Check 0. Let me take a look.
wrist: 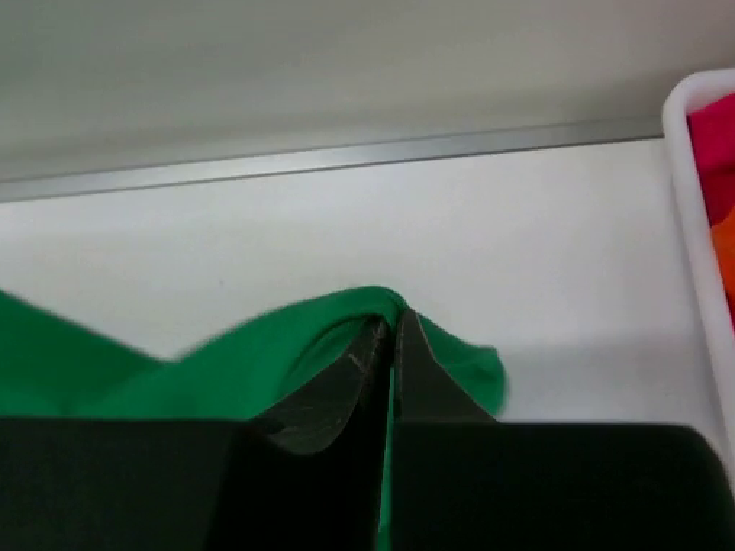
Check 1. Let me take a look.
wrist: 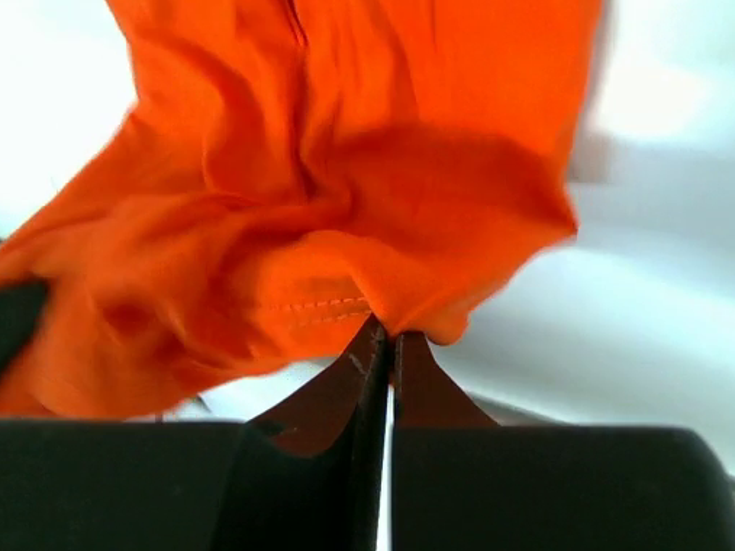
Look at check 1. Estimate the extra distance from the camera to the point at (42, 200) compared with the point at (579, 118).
about 25.6 centimetres
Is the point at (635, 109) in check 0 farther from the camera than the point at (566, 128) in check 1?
yes
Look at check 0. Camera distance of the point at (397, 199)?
about 53.7 centimetres
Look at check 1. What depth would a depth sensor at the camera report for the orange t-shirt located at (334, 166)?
about 20.2 centimetres
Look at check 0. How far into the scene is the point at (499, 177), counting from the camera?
about 52.9 centimetres
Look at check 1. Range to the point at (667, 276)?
about 19.9 centimetres
